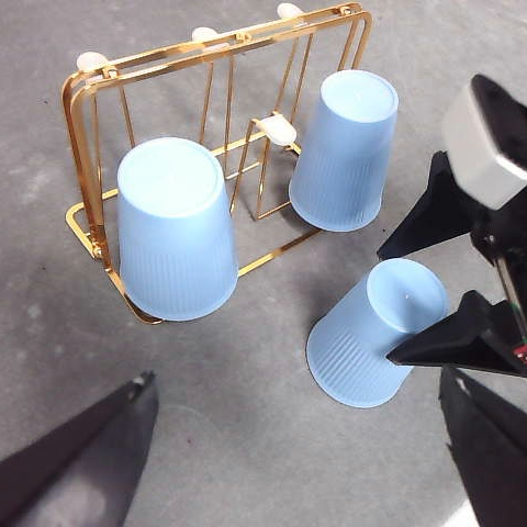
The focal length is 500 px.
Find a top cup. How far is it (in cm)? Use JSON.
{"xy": [337, 183], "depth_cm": 38.6}
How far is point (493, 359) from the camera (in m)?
0.262
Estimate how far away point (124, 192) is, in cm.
26.7
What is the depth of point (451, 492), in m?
0.370
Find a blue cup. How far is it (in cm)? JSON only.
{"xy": [178, 269], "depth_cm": 29.9}
